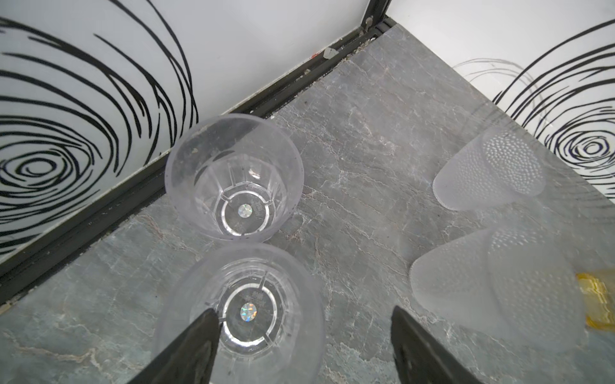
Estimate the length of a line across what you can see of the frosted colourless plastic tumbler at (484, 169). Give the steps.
True span ≈ 6.7 cm
Edge pixels: (476, 137), (494, 205)
Span in pixels = √((494 − 476)² + (205 − 137)²) = 70 px
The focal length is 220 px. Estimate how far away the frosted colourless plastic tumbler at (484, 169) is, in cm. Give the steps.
Distance = focal length × true span ÷ span in pixels = 220 × 6.7 ÷ 70 = 21.1 cm
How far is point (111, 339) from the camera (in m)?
0.165
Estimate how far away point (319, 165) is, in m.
0.257
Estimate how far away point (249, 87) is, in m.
0.312
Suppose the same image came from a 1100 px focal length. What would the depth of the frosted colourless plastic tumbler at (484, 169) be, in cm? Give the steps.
Distance = focal length × true span ÷ span in pixels = 1100 × 6.7 ÷ 70 = 105.3 cm
